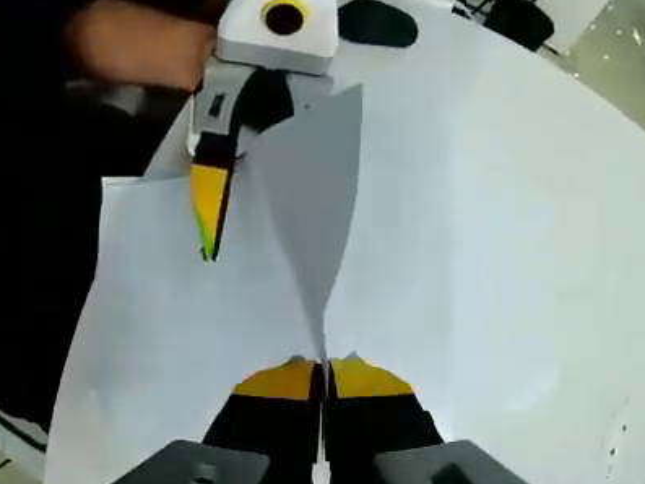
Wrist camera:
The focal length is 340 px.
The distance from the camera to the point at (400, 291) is 27.6 cm.
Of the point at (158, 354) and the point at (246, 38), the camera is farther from the point at (158, 354).
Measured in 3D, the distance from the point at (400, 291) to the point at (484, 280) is 8.3 cm.
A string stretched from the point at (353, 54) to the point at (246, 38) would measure 20.4 cm.
